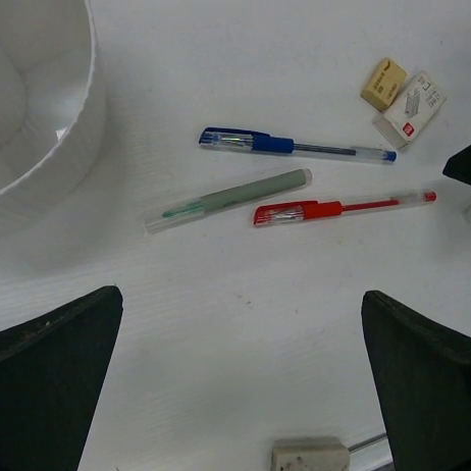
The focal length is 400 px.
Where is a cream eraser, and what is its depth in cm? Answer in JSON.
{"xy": [295, 463], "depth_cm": 26.4}
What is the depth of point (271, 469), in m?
0.266
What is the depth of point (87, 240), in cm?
24.4
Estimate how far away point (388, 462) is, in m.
0.295
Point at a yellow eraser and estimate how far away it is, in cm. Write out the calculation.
Pixel: (378, 92)
Edges: (372, 105), (396, 65)
Span in pixels = √((396 − 372)² + (105 − 65)²) = 47 px
True span ≈ 3.4 cm
Distance = focal length × true span ÷ span in pixels = 400 × 3.4 ÷ 47 = 28.9 cm
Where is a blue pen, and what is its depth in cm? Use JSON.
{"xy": [222, 138], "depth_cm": 26.4}
